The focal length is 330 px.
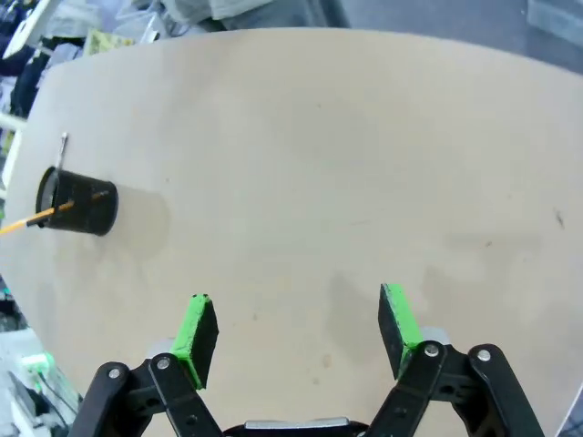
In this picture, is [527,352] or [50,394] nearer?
[527,352]

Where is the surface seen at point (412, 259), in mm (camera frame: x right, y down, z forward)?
(93, 26, 244)

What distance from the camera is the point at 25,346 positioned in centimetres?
66.3

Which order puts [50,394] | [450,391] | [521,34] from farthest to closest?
[521,34]
[50,394]
[450,391]

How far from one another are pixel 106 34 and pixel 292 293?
7.766ft

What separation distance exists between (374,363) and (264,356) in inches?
3.98

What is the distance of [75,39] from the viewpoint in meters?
2.224

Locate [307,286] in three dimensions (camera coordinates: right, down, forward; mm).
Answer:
(13, 52, 278)

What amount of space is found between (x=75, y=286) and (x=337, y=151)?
444mm

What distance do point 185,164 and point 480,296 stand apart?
0.322 m

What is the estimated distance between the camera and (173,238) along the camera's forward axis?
35.1cm

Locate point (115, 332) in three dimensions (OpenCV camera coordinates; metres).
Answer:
(-0.237, 0.144, 0.382)

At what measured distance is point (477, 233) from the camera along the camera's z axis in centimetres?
22.4

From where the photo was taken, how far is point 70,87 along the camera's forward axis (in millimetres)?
554

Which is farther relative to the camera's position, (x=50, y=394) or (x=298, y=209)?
(x=50, y=394)

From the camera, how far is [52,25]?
1768 mm

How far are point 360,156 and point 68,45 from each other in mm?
3452

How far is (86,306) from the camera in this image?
419 millimetres

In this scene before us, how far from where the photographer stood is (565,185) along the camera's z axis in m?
0.195

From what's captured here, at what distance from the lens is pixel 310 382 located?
0.265 metres

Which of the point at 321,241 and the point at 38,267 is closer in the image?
the point at 321,241

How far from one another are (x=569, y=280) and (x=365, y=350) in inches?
6.90

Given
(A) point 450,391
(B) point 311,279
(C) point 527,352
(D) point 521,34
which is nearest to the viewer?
(A) point 450,391
